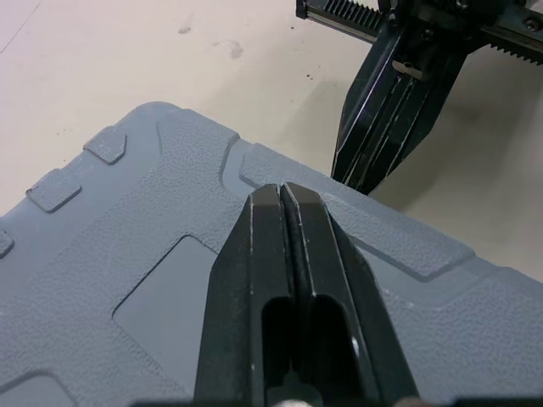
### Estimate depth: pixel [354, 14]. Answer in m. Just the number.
0.148

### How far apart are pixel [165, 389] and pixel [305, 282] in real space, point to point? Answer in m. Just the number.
0.049

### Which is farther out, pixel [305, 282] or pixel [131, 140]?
pixel [131, 140]

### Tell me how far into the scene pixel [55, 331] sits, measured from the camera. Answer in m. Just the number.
0.093

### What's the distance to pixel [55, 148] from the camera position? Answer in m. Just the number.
0.181

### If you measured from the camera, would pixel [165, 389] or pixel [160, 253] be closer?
pixel [165, 389]

